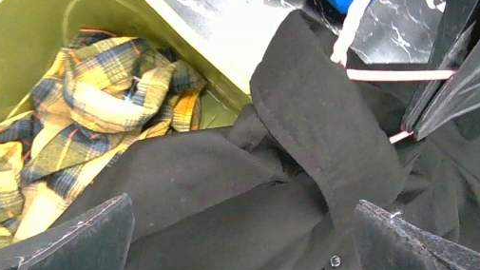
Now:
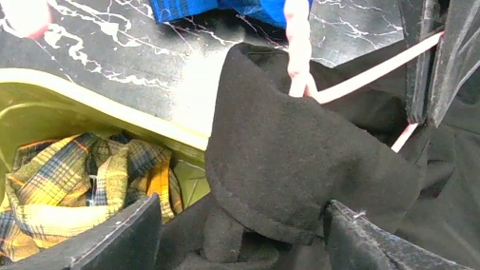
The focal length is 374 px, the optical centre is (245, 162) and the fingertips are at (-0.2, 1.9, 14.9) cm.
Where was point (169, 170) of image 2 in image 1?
[198, 97]
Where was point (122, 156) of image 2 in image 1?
[168, 71]
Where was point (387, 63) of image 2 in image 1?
[401, 73]
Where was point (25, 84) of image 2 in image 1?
out of view
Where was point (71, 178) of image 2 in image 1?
[119, 73]
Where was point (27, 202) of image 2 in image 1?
[77, 78]
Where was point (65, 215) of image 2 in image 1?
[106, 101]
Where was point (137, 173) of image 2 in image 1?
[173, 89]
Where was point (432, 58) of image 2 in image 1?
[439, 87]
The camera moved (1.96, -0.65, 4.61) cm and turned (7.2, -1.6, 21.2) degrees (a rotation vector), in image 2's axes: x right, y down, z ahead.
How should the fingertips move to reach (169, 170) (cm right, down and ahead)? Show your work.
Same point in image 1: (198, 97)
Lens distortion: small
Corrected for the turn = (198, 97) rotated by (-7.2, 1.6, -21.2) degrees = (197, 163)
Disparity in x = 197 - 169 = 28 px
Pixels from centre = 197 - 245 = -48 px
Depth = (focal length * move right - pixels from centre * move ahead) / disparity = (374 * 1.96 - (-48) * 4.61) / 28 = (733.04 - (-221.28)) / 28 = 954.32 / 28 = 34.1 cm
Right of the camera = (x - centre x) * depth / focal length = (169 - 245) * 34.1 / 374 = -6.9 cm
Down from the camera = (y - centre y) * depth / focal length = (170 - 162) * 34.1 / 374 = 0.7 cm
From the fingertips = (right, down, depth) - fingertips = (-6.9, 0.7, 34.1) - (-0.2, 1.9, 14.9) = (-6.7, -1.2, 19.2) cm
Between the fingers? no
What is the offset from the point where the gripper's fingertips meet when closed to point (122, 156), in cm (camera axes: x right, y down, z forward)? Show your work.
Same point in image 1: (168, 71)
Lens distortion: small
Corrected for the turn = (168, 71) rotated by (-7.2, 1.6, -21.2) degrees = (161, 150)
Disparity in x = 161 - 122 = 39 px
Pixels from centre = 161 - 245 = -84 px
Depth = (focal length * move right - pixels from centre * move ahead) / disparity = (374 * 1.96 - (-84) * 4.61) / 39 = (733.04 - (-387.24)) / 39 = 1120.28 / 39 = 28.7 cm
Right of the camera = (x - centre x) * depth / focal length = (122 - 245) * 28.7 / 374 = -9.4 cm
Down from the camera = (y - centre y) * depth / focal length = (156 - 162) * 28.7 / 374 = -0.5 cm
From the fingertips = (right, down, depth) - fingertips = (-9.4, -0.5, 28.7) - (-0.2, 1.9, 14.9) = (-9.2, -2.4, 13.8) cm
Between the fingers? no
